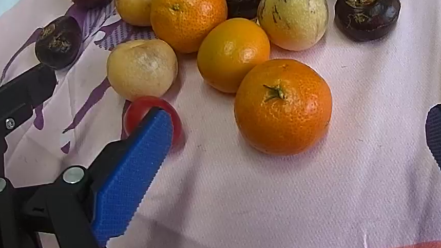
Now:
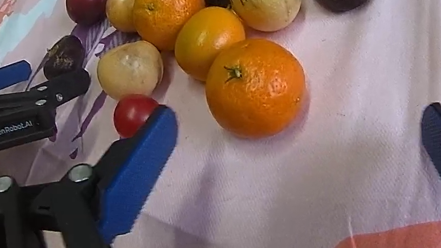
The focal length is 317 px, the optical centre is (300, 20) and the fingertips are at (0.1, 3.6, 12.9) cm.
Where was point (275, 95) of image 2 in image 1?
[311, 118]
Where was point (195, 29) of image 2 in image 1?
[224, 38]
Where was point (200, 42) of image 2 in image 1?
[227, 52]
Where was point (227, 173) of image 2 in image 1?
[243, 186]
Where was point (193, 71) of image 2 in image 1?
[218, 81]
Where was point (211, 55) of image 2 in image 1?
[241, 68]
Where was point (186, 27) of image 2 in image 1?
[213, 35]
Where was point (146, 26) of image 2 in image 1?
[167, 26]
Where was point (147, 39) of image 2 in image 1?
[164, 39]
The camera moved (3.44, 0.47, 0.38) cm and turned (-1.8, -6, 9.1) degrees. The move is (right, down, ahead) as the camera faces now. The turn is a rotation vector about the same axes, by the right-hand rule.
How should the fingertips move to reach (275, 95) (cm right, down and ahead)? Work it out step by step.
Match in image 1: (311, 118)
Lens distortion: small
Corrected for the turn = (311, 118) rotated by (1.8, 6, -9.1) degrees = (359, 103)
Disparity in x = 359 − 275 = 84 px
Pixels from centre = 359 − 300 = 59 px
Depth = (focal length × move right − pixels from centre × move ahead) / disparity = (317 × 3.44 − 59 × 0.38) / 84 = (1090.48 − 22.42) / 84 = 1068.06 / 84 = 12.7 cm
Right of the camera = (x − centre x) × depth / focal length = (275 − 300) × 12.7 / 317 = -1.0 cm
Down from the camera = (y − centre y) × depth / focal length = (95 − 20) × 12.7 / 317 = 3.0 cm
Offset = (right, down, depth) − fingertips = (-1.0, 3.0, 12.7) − (0.1, 3.6, 12.9) = (-1.1, -0.6, -0.2) cm
If I closed now, would that point be between the fingertips? yes
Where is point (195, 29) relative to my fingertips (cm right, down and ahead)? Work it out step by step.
Match in image 1: (224, 38)
Lens distortion: small
Corrected for the turn = (224, 38) rotated by (1.8, 6, -9.1) degrees = (261, 37)
Disparity in x = 261 − 195 = 66 px
Pixels from centre = 261 − 300 = -39 px
Depth = (focal length × move right − pixels from centre × move ahead) / disparity = (317 × 3.44 − (-39) × 0.38) / 66 = (1090.48 − (-14.82)) / 66 = 1105.3 / 66 = 16.7 cm
Right of the camera ≈ -5.8 cm
Down from the camera ≈ 0.5 cm
Offset = (right, down, depth) − fingertips = (-5.8, 0.5, 16.7) − (0.1, 3.6, 12.9) = (-5.9, -3.1, 3.8) cm
If I closed now, would that point be between the fingertips? no
